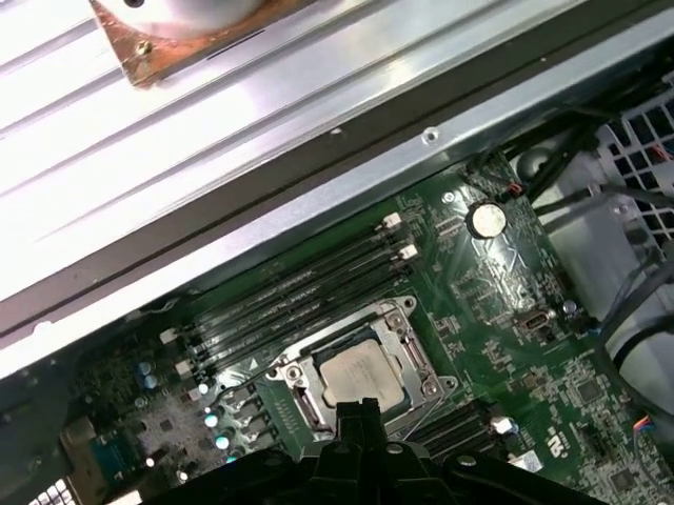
Is pixel x=223, y=200 located more distant from the camera compared to pixel x=567, y=330? (yes/no)
no
How far off is pixel x=300, y=122 from whoever took this picture? (Unit: inches)
11.4 in
Please report the distance between the lens and pixel x=561, y=185. (Unit: inches)
10.9 in
Kindly provide the distance between pixel x=393, y=38 and pixel x=567, y=330. (Unit: inches)
8.8 in
